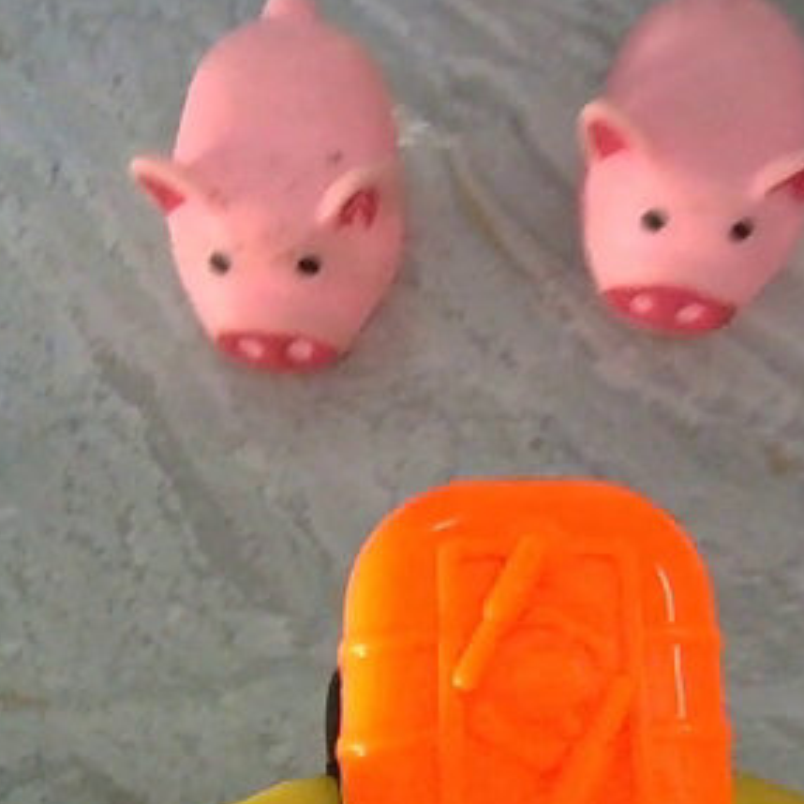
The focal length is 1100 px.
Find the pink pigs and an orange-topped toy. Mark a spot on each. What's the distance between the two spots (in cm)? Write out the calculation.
Pink pigs: at (718, 164), depth ≈ 13.8 cm
Orange-topped toy: at (532, 701), depth ≈ 6.7 cm
Offset across the image ≈ 5.6 cm
Depth offset = 13.8 − 6.7 = 7.1 cm
Total distance = √(offset across the image² + depth offset²) = √(5.6² + 7.1²) = 9.0 cm
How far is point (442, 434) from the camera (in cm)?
15.2
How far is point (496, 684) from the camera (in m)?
0.068
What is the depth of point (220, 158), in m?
0.140
